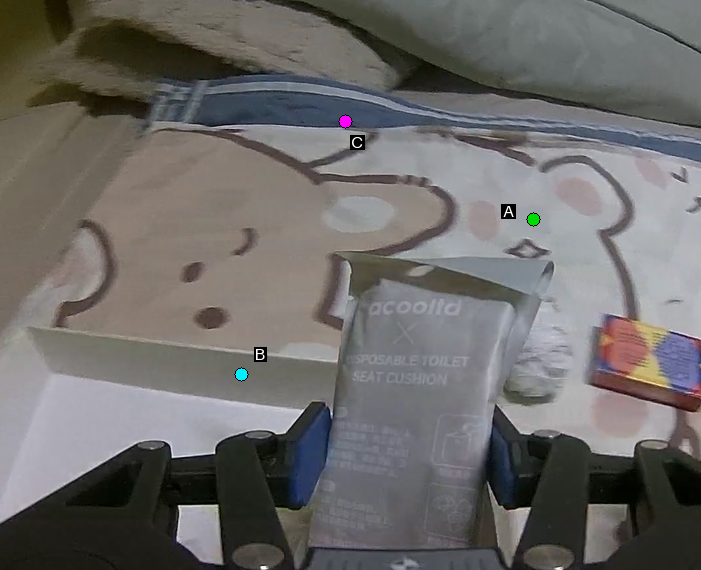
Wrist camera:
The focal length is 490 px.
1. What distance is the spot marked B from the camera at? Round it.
30 centimetres.
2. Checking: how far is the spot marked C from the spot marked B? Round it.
34 centimetres.
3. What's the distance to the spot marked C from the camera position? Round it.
54 centimetres.
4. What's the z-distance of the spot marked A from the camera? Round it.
44 centimetres.
